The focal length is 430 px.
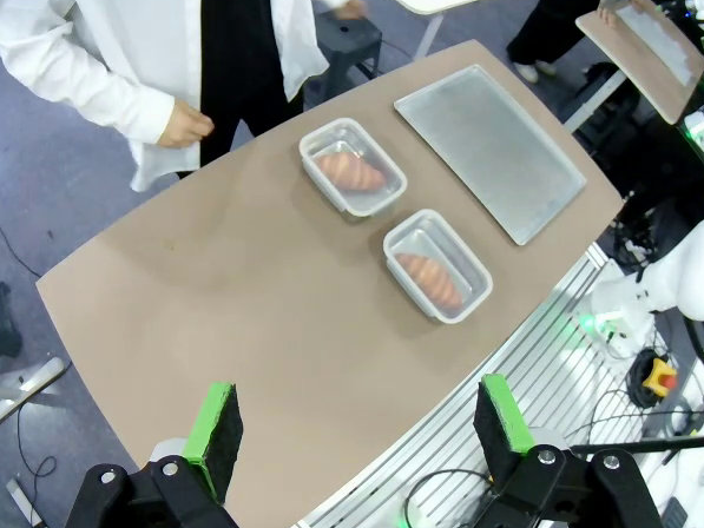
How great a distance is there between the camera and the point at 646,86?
1.403 metres

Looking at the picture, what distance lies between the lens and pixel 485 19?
8.117 ft

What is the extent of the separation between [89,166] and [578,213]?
1901 mm

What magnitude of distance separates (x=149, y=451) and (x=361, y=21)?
1.730 m

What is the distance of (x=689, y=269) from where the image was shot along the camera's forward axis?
25.10 inches

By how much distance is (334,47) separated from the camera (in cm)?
154.2

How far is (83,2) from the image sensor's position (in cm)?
44.9

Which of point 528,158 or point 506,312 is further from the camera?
point 528,158

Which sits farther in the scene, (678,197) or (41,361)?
(678,197)

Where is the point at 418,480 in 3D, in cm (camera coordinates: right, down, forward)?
(13.1, 43.2, 77.3)

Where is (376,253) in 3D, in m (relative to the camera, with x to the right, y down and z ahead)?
(0.044, -0.018, 0.766)

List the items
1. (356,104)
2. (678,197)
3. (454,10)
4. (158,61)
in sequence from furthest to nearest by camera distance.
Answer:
1. (454,10)
2. (678,197)
3. (356,104)
4. (158,61)

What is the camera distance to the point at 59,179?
5.254 ft

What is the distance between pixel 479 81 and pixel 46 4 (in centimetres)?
94.6

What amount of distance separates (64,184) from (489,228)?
1.776 m

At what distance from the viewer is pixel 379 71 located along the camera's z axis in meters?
2.095

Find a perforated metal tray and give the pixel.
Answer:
(491, 151)

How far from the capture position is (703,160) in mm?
1436
